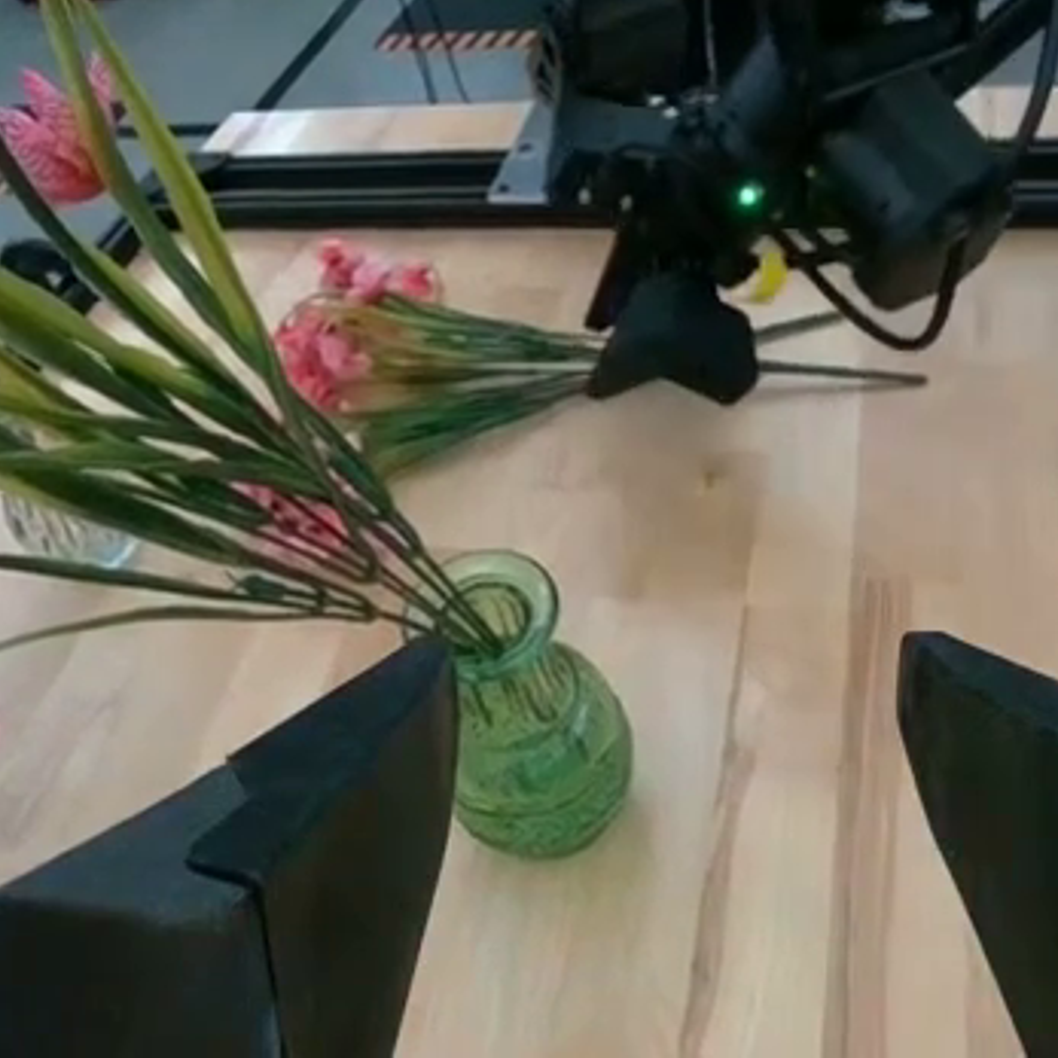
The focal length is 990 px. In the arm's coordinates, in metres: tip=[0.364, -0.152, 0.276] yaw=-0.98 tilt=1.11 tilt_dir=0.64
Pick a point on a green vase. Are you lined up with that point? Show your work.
Green vase: at (525, 745)
Going straight down, the gripper lands: below the image
Error right in the image: about -0.049 m
Error up in the image: about 0.114 m
Image right, in the arm's axes = (cos(yaw), sin(yaw)) = (cos(-0.98), sin(-0.98)) = (0.557, -0.830)
Image up, in the arm's axes = (-sin(yaw), cos(yaw)) = (0.830, 0.557)
Move = error right * image right + error up * image up = -0.049 * (0.557, -0.830) + 0.114 * (0.830, 0.557) = (0.067, 0.104) m
Goal = tip + move = (0.364, -0.152) + (0.067, 0.104) = (0.431, -0.048) m
Distance to move = sqrt(0.067^2 + 0.104^2) = 0.124 m
Lined up (within 0.02 m)? 0.124 >= 0.02, so no
